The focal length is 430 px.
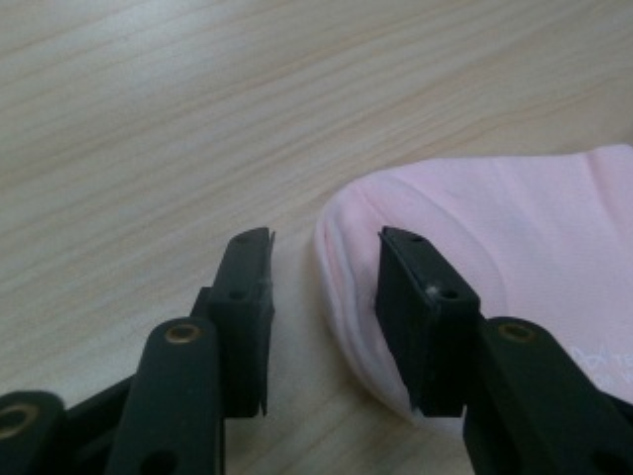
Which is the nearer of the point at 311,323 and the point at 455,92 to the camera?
the point at 311,323

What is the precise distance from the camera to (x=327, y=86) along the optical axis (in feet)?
0.472

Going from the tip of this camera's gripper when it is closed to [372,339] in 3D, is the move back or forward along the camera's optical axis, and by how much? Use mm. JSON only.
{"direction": "back", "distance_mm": 20}

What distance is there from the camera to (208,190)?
0.121 meters

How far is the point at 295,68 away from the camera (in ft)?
0.475

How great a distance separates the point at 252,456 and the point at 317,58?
0.407ft

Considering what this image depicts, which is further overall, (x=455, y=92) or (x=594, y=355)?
(x=455, y=92)

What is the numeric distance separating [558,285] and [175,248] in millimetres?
97

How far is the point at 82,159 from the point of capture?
117mm

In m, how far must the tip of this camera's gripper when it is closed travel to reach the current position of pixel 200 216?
0.036

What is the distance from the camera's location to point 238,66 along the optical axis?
14.1cm

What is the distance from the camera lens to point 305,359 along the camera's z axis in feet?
0.351

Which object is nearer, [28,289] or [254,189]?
[28,289]

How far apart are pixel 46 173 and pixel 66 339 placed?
48 millimetres

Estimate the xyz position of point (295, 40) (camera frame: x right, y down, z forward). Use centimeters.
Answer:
(-0.8, -6.9, 15.0)

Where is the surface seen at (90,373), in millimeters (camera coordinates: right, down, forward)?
(-53, 32, 96)

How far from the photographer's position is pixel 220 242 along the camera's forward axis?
0.115 meters

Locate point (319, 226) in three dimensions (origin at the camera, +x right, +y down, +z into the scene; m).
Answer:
(0.001, -0.003, 0.111)

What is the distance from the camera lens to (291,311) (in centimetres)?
10.9

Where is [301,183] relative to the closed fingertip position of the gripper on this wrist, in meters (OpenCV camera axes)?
(-0.006, -0.023, 0.014)

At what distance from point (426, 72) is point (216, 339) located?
5.01 inches

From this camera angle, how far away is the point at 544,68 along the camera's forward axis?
0.543 ft

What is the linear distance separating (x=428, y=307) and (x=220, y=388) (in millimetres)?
35

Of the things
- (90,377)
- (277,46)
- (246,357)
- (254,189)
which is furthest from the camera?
(277,46)

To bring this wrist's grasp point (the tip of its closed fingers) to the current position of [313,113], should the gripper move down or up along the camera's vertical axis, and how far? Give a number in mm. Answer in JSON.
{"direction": "up", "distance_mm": 46}

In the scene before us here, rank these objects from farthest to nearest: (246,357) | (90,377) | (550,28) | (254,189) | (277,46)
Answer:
1. (550,28)
2. (277,46)
3. (254,189)
4. (90,377)
5. (246,357)

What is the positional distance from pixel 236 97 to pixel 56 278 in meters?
0.075
